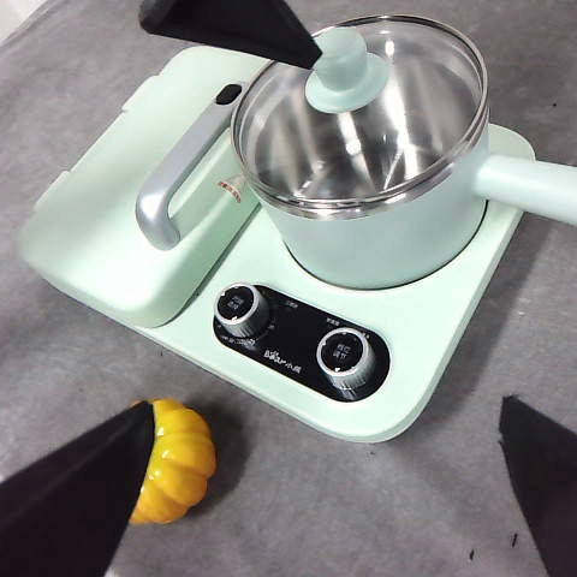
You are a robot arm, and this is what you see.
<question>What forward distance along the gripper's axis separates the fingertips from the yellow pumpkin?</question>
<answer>0.180 metres</answer>
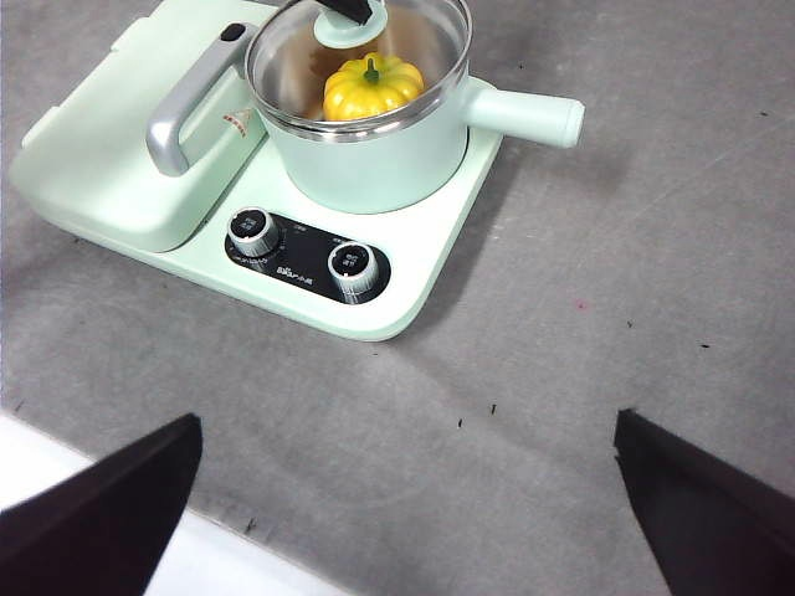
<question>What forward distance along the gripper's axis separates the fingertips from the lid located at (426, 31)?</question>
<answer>0.357 metres</answer>
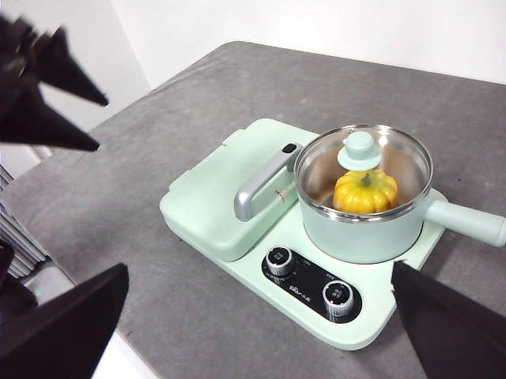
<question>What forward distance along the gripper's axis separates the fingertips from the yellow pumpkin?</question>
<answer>0.310 metres</answer>
